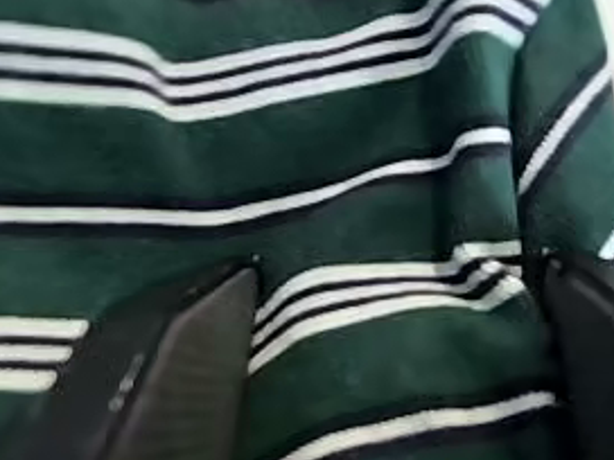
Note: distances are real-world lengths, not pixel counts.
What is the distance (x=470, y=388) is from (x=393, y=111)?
0.154 feet

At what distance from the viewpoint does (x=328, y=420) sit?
87 millimetres

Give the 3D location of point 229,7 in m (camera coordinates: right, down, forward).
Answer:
(-0.013, -0.039, 0.122)

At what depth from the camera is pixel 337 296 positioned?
0.098 meters

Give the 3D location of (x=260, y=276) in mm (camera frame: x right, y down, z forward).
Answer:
(-6, 7, 102)

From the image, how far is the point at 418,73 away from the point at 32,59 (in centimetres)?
5.8

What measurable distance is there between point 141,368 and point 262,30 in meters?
0.070

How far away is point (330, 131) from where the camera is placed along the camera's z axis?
0.110m

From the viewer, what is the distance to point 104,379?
71 mm

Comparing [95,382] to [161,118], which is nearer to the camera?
[95,382]

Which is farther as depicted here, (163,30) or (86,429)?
(163,30)

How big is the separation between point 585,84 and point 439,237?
3.5 centimetres

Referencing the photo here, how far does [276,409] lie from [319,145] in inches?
1.60

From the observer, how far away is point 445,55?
0.360 ft

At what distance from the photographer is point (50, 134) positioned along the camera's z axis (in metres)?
0.106

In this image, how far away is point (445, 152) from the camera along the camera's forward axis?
0.339 feet

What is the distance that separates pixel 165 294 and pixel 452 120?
0.161 feet

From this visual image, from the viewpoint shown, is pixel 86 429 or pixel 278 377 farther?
pixel 278 377

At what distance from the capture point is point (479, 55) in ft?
0.344

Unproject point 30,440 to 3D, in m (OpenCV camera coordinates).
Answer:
(-0.024, 0.018, 0.067)

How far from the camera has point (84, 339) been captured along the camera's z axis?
0.260ft
